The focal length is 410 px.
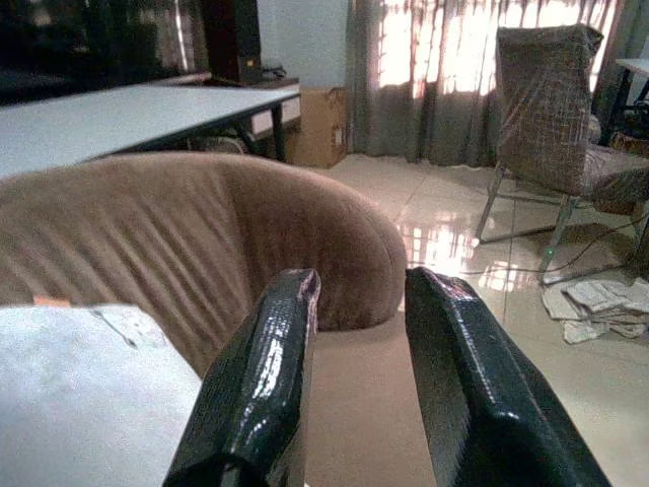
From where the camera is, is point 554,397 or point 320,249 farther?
point 320,249

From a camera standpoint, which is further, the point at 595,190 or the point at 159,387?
the point at 595,190

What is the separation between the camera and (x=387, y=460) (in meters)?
0.52

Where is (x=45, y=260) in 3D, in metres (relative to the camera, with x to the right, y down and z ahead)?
(-0.343, 0.020, 0.492)

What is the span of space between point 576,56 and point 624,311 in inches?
31.32

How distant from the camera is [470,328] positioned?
7.1 centimetres

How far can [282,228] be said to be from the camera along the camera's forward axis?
0.73m

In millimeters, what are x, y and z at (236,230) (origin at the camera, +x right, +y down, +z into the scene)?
(-159, -22, 703)

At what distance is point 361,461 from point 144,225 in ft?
1.45

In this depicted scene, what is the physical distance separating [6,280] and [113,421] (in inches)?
9.62

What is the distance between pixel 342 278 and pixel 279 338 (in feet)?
2.25

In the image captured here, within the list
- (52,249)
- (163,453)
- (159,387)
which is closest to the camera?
(163,453)

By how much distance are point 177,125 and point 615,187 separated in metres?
1.34

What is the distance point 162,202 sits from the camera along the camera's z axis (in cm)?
63.4

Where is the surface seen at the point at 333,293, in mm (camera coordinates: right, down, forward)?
(6, 92, 760)

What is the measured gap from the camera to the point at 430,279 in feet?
0.29

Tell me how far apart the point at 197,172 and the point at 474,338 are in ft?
2.24

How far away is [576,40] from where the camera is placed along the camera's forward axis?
1.12 metres

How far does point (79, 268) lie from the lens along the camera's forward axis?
1.702 ft

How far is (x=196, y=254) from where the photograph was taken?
2.130ft

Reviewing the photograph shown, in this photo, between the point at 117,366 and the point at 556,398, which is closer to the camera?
the point at 556,398

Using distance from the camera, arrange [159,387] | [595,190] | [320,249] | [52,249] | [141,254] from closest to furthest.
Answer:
1. [159,387]
2. [52,249]
3. [141,254]
4. [320,249]
5. [595,190]

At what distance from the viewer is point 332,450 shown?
21.05 inches
